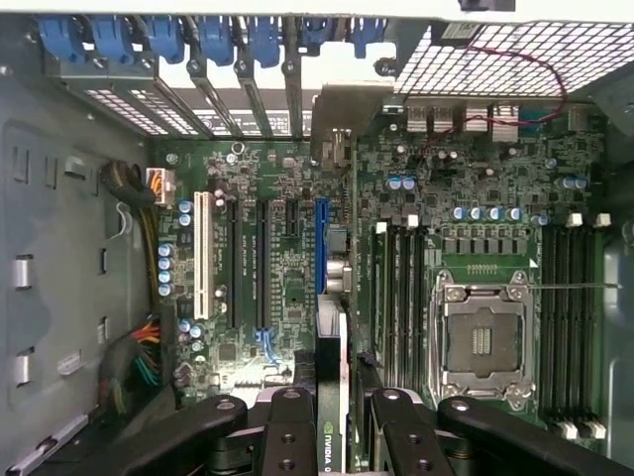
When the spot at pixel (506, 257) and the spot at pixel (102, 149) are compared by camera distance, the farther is the spot at pixel (506, 257).
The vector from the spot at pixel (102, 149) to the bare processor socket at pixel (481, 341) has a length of 275 mm.
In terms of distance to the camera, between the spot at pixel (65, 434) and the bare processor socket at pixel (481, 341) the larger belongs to the bare processor socket at pixel (481, 341).
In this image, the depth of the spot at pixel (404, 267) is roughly 276 mm.
